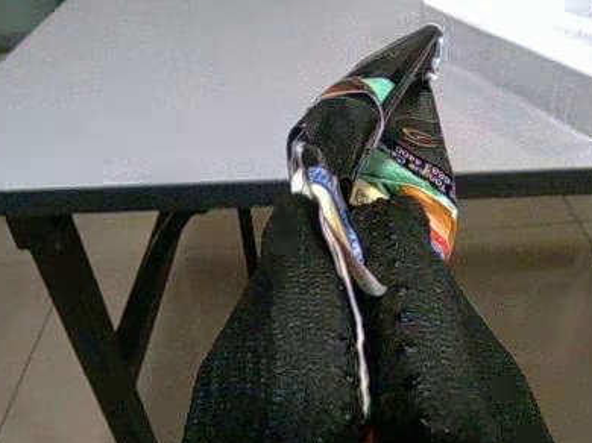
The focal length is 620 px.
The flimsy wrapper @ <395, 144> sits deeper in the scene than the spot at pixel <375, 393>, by 64 mm.
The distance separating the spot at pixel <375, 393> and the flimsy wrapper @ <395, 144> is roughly 73 mm.
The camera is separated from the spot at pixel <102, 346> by 484 mm.
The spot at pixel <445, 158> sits 134 mm from the camera.
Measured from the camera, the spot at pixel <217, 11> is 510 mm away.
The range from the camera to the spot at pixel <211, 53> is 442 mm.
